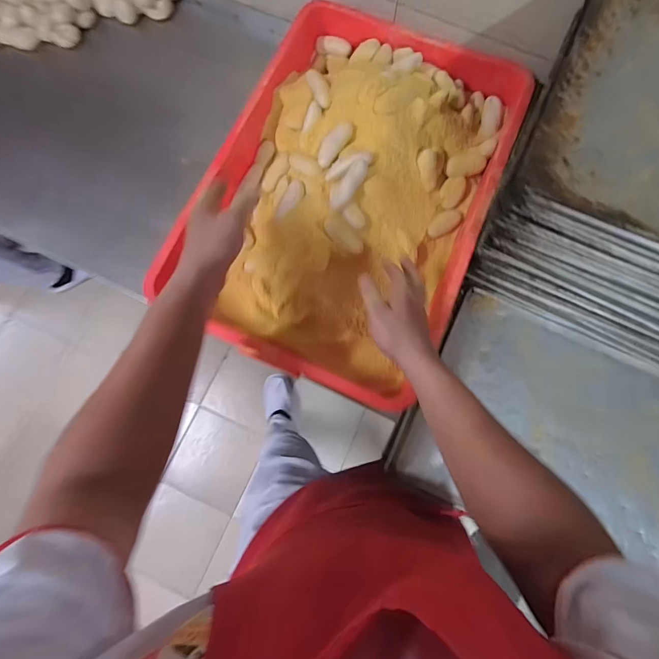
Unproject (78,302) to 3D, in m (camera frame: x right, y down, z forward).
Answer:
(-1.125, -0.124, 1.614)

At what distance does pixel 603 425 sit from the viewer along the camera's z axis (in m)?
0.55

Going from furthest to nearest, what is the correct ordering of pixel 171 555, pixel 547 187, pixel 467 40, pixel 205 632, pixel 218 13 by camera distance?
pixel 171 555 → pixel 218 13 → pixel 467 40 → pixel 547 187 → pixel 205 632

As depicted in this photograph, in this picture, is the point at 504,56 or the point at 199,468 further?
the point at 199,468

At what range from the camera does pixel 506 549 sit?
0.33 m

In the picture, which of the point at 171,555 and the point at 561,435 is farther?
the point at 171,555

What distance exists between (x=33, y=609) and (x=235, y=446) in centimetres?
133.0

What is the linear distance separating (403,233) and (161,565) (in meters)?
1.43

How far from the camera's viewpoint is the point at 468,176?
603 mm

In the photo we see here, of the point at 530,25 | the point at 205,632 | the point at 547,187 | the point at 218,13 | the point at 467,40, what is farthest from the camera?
the point at 218,13

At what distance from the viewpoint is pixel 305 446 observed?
2.748 ft

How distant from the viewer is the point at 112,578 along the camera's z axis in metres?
0.22

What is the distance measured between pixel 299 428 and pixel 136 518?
1.05 m

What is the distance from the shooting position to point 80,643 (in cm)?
18.5

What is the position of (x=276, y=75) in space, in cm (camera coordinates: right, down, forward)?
(-9.1, -43.7, 60.3)

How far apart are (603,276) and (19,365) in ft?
6.57

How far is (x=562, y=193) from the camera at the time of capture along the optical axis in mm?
372

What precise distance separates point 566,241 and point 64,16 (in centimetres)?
104.9

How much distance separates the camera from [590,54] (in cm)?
40.3

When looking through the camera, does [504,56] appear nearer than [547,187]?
No

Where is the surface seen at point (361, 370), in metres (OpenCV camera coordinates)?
(0.051, 0.063, 0.550)

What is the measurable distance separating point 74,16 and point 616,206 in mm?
1062

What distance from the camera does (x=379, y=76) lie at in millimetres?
551
